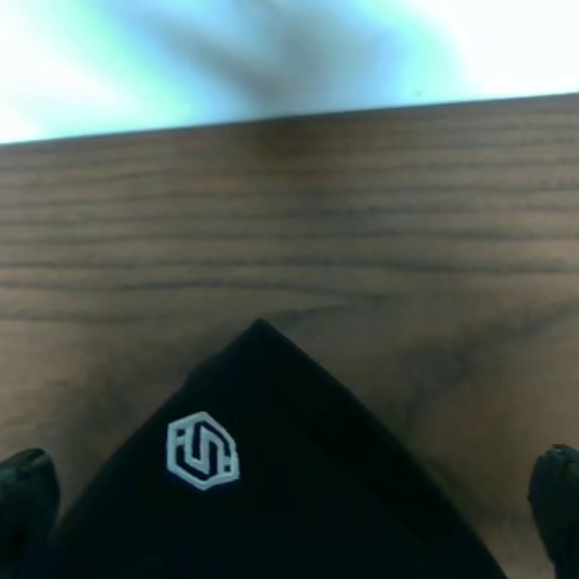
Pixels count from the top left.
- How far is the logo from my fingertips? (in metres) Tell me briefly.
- The logo lies roughly 0.032 m from the fingertips.
